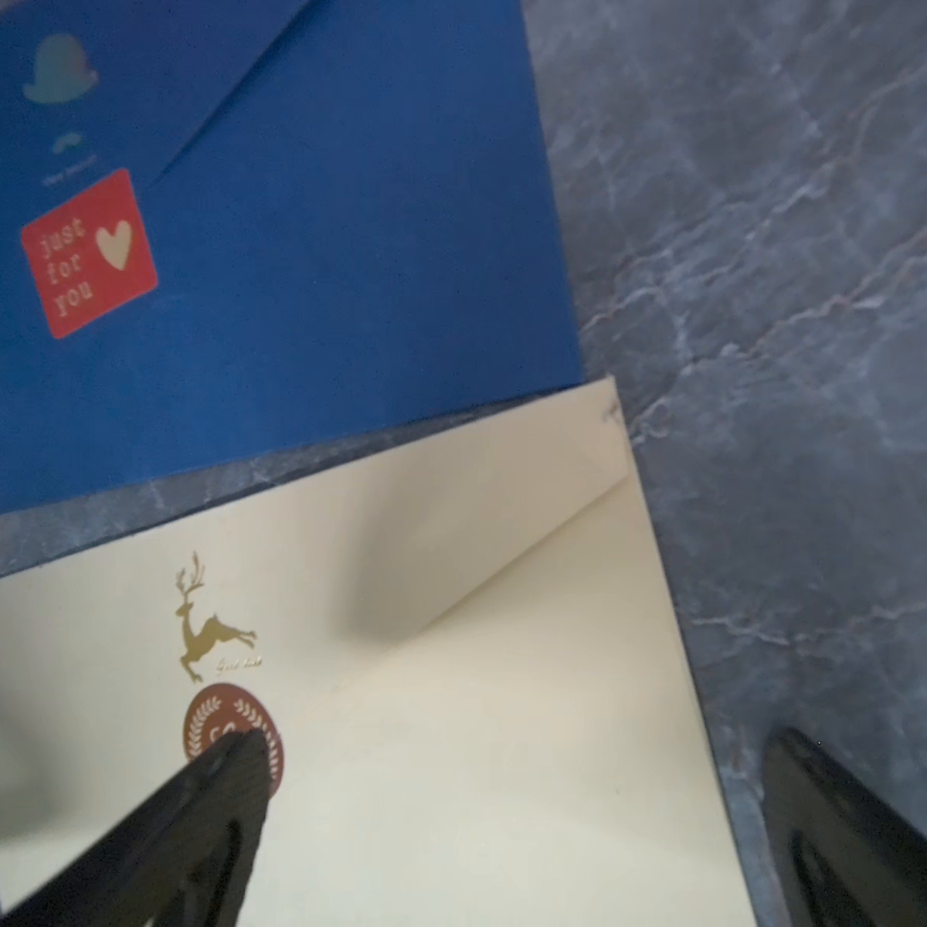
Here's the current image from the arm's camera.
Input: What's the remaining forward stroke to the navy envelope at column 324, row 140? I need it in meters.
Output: 0.061 meters
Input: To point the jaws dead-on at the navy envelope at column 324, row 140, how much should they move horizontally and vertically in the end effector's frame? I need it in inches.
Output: 1.6 inches to the left, then 3.8 inches up
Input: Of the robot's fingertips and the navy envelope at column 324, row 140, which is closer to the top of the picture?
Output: the navy envelope at column 324, row 140
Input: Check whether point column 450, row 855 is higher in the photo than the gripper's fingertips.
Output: no
